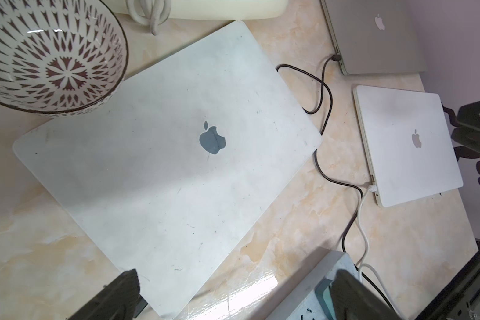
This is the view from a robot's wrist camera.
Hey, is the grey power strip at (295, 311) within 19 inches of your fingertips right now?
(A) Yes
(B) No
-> (A)
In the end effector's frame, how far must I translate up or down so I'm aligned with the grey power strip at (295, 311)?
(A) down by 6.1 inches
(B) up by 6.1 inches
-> (A)
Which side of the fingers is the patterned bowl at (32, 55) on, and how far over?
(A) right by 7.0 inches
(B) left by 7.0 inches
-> (B)
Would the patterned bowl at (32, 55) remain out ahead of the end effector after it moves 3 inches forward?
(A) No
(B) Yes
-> (B)
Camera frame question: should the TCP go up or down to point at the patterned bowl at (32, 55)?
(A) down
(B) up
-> (B)
